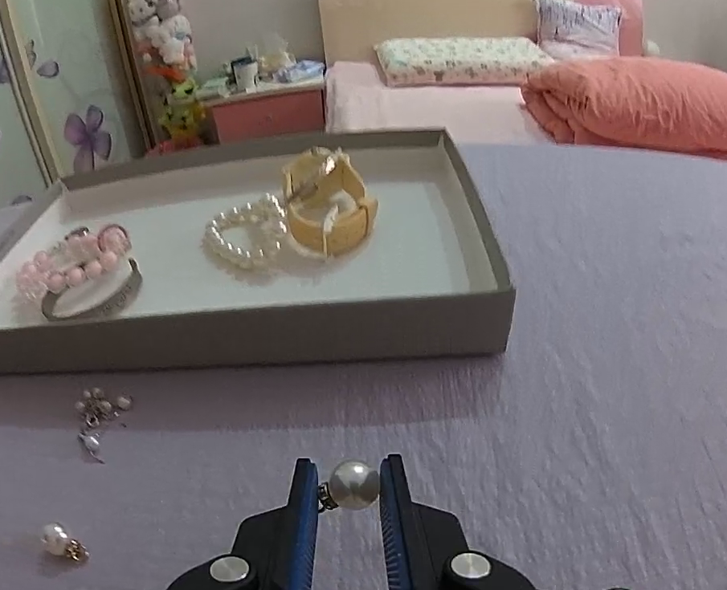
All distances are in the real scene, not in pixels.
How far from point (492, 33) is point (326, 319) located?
2153 millimetres

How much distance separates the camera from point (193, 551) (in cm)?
14.6

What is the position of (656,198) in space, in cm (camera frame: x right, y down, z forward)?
(22.5, -8.0, 33.0)

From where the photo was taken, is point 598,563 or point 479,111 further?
point 479,111

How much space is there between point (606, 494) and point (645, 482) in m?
0.018

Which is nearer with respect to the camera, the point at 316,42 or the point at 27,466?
the point at 27,466

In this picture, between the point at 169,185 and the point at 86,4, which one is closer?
the point at 169,185

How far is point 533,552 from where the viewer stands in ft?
0.455

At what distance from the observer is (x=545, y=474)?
16.2 centimetres

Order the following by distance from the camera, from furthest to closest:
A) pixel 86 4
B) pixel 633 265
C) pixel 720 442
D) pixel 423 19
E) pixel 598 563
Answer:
pixel 423 19
pixel 86 4
pixel 633 265
pixel 720 442
pixel 598 563

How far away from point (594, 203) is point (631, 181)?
0.067m

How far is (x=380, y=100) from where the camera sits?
60.28 inches

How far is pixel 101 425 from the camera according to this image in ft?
0.632

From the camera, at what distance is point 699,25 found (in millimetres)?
1863

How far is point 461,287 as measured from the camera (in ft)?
0.814

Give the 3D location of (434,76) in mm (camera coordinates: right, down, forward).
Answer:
(252, -781, 1635)

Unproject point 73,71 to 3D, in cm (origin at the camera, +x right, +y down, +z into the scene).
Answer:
(-104.5, -85.4, 146.5)

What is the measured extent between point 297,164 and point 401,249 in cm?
8.9

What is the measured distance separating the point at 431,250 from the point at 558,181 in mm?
146

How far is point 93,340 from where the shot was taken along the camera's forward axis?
204mm

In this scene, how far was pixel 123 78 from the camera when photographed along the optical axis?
6.148ft

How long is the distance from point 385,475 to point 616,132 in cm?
113.6

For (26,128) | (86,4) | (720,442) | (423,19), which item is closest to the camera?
(720,442)
